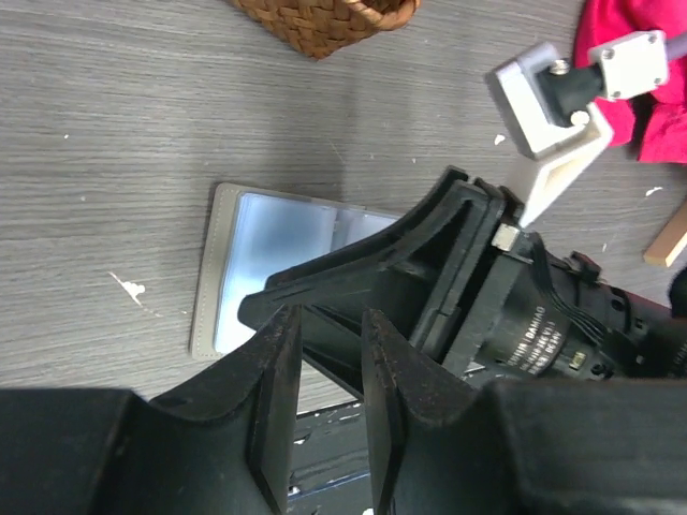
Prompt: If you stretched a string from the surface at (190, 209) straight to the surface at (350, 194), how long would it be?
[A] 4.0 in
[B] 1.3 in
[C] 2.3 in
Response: A

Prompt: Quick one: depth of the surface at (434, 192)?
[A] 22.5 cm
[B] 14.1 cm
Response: A

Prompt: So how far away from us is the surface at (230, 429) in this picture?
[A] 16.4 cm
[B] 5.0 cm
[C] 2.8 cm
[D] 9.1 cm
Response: B

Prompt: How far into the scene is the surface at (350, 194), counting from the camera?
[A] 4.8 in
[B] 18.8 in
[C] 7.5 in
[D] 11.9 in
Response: D

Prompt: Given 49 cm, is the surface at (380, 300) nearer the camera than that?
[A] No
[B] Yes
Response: B

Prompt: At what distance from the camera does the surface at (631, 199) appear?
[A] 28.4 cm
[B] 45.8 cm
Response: B

